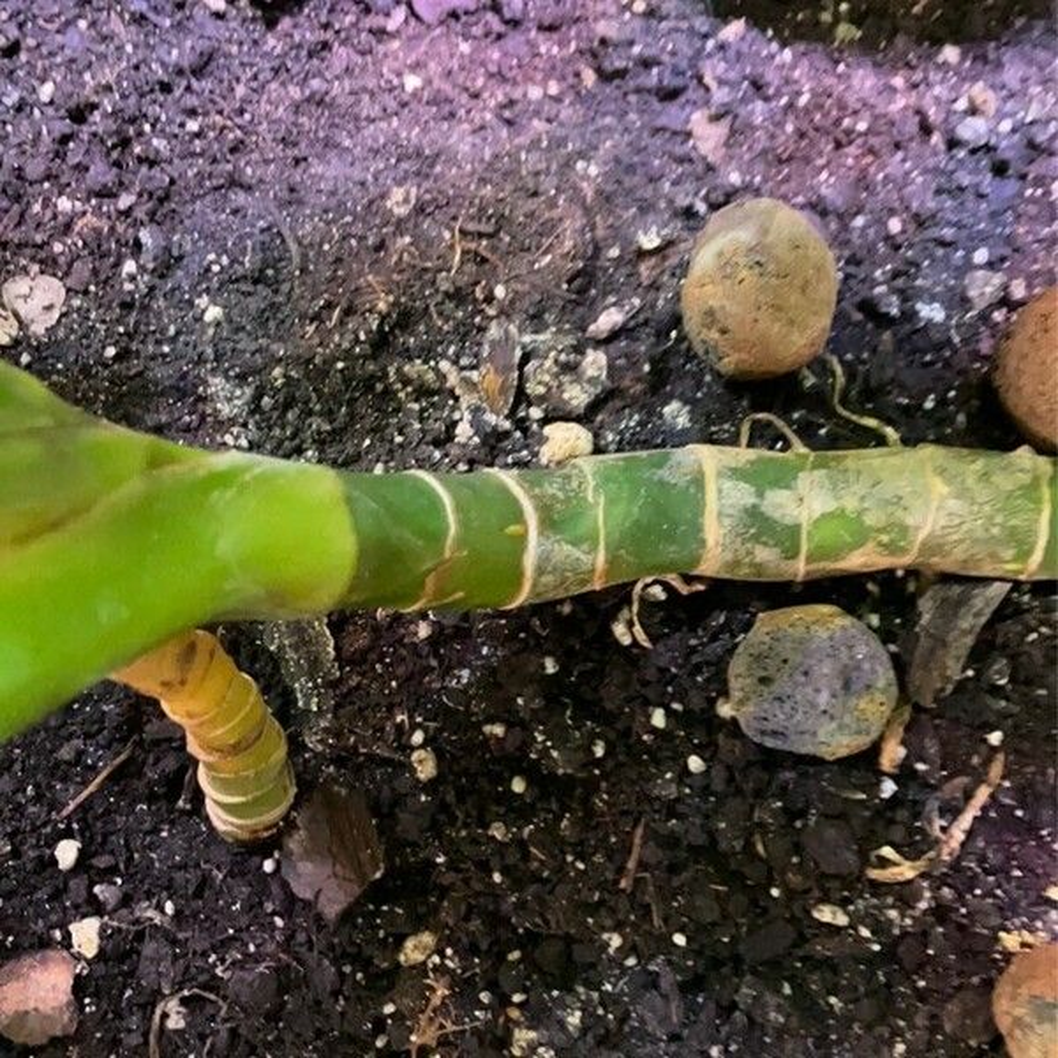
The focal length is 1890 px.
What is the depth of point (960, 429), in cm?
18.7
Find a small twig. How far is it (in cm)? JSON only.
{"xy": [944, 840], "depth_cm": 18.5}
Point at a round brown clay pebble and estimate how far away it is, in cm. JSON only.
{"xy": [759, 290], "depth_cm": 17.6}
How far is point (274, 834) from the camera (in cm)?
19.4
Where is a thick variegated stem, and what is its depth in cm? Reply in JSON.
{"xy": [697, 524], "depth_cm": 17.3}
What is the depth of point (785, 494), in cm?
17.4
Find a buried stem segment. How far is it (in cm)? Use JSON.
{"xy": [221, 732], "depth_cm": 17.4}
